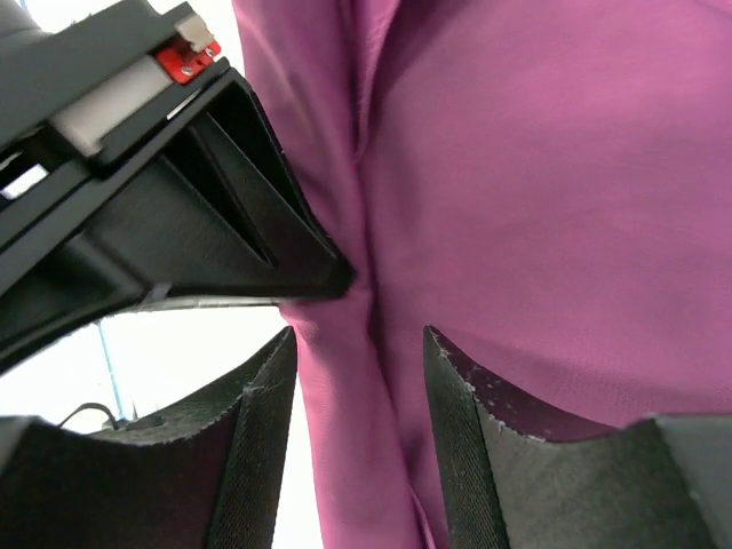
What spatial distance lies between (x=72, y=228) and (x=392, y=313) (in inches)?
4.48

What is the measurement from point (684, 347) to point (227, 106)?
5.68 inches

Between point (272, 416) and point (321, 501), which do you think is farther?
point (321, 501)

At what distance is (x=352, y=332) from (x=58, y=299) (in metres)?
0.106

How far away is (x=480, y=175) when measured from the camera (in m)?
0.142

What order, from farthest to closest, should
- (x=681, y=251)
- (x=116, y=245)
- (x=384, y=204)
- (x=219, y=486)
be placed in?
(x=384, y=204) > (x=681, y=251) > (x=116, y=245) > (x=219, y=486)

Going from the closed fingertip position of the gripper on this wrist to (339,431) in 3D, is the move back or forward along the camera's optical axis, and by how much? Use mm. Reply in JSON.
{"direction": "forward", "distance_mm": 26}

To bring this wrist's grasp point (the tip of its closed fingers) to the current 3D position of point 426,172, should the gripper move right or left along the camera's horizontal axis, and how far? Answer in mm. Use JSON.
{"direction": "right", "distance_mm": 23}

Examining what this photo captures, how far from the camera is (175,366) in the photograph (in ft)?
0.873

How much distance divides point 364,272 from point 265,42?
88mm

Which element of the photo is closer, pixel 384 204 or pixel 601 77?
pixel 601 77

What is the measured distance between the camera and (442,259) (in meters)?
0.156

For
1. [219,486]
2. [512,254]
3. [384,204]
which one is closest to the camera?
[219,486]

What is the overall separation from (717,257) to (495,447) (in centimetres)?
8.8

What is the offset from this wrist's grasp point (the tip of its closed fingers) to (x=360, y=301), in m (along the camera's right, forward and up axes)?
(0.001, 0.025, 0.011)

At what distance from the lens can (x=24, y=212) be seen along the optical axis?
0.077 metres

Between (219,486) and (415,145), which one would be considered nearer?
(219,486)

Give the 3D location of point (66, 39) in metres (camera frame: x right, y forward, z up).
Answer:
(-0.054, 0.081, 0.043)

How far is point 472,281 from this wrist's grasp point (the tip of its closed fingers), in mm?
43

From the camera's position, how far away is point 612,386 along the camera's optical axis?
0.134m

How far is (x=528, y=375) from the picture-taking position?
14.8cm

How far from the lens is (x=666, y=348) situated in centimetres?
12.4

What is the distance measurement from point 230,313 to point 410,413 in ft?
0.345

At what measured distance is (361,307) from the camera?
6.87 inches

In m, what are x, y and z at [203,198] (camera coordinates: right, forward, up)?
(-0.044, 0.122, 0.021)

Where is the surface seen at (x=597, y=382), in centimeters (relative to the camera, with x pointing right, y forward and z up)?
(7.2, 13.6, -3.3)

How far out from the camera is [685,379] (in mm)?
123
